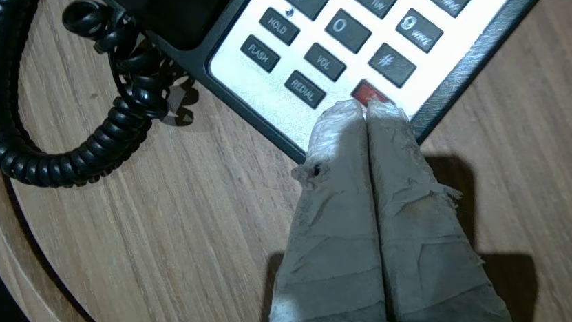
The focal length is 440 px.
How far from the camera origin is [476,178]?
188mm

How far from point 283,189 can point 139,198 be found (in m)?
0.069

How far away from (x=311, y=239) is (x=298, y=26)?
0.332 feet

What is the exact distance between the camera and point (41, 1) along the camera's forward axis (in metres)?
0.228

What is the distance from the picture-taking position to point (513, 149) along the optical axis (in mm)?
184

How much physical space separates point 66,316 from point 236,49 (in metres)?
0.150

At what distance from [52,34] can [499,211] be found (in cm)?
22.6

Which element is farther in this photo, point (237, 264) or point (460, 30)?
point (237, 264)

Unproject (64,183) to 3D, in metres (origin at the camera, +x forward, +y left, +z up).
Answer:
(0.211, 0.100, -0.010)

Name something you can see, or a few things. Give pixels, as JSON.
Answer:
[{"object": "red key", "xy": [371, 94]}]

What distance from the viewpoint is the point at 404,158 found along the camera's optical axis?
0.099m

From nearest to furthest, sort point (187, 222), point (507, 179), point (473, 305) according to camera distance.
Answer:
point (473, 305)
point (507, 179)
point (187, 222)

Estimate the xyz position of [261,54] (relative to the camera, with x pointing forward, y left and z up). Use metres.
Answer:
(0.168, 0.009, 0.040)

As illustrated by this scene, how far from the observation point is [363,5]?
0.155 m

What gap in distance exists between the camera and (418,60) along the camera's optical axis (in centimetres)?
15.3

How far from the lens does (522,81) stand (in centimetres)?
18.2

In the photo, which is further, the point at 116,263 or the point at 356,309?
the point at 116,263

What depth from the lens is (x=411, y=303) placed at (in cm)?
7.3
